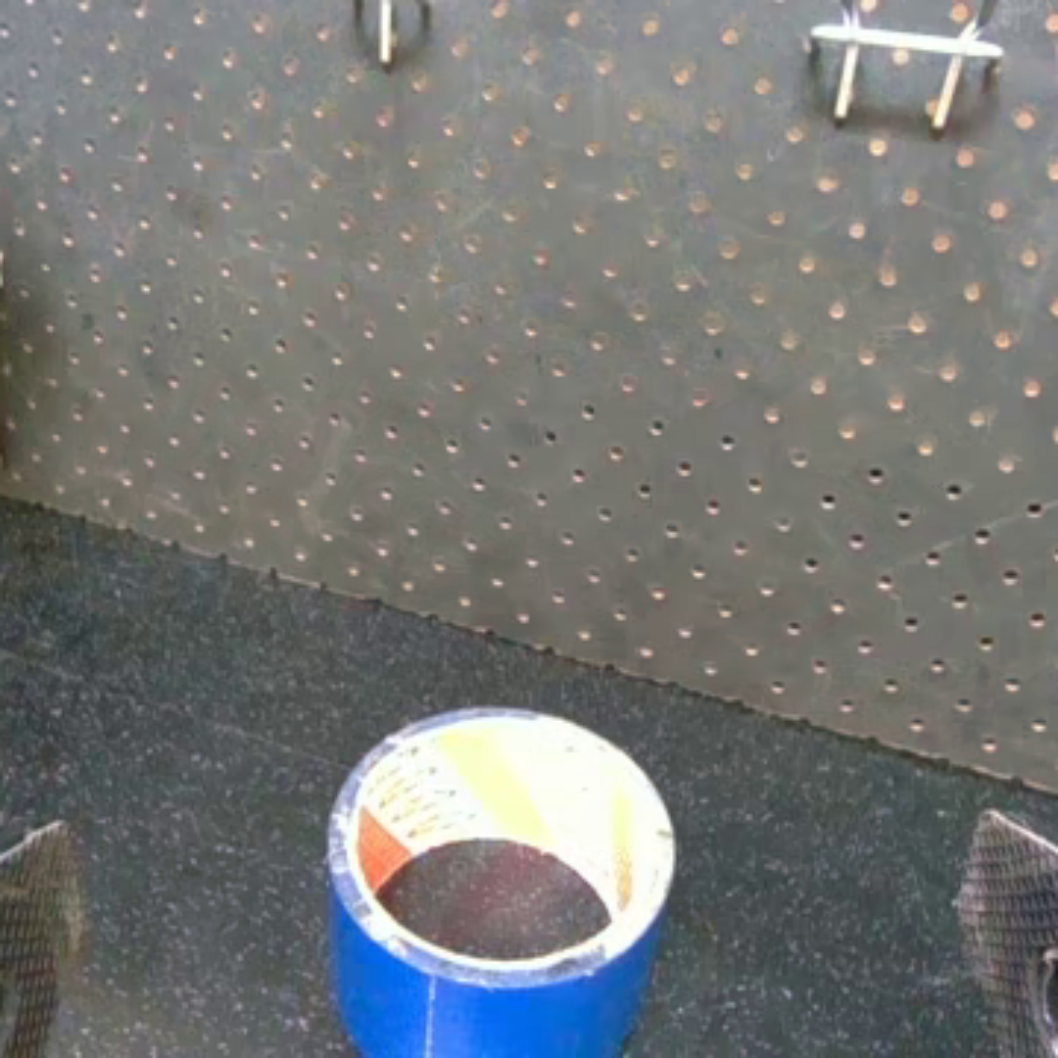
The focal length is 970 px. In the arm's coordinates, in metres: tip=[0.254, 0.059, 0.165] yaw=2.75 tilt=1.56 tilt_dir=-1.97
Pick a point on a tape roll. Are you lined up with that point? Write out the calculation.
Tape roll: pixel (492, 880)
Going straight down, the gripper lands: below the image
Gap right in the image ~ 0.005 m
Gap up in the image ~ 0.135 m
Image right, in the arm's axes = (cos(yaw), sin(yaw)) = (cos(2.75), sin(2.75)) = (-0.924, 0.382)
Image up, in the arm's axes = (-sin(yaw), cos(yaw)) = (-0.382, -0.924)
Move = gap right * image right + gap up * image up = 0.005 * (-0.924, 0.382) + 0.135 * (-0.382, -0.924) = (-0.056, -0.123) m
Target = tip + move = (0.254, 0.059) + (-0.056, -0.123) = (0.198, -0.064) m
Distance to move = sqrt((-0.056)**2 + (-0.123)**2) = 0.135 m
Lined up (within 0.02 m)? 0.135 >= 0.02, so no
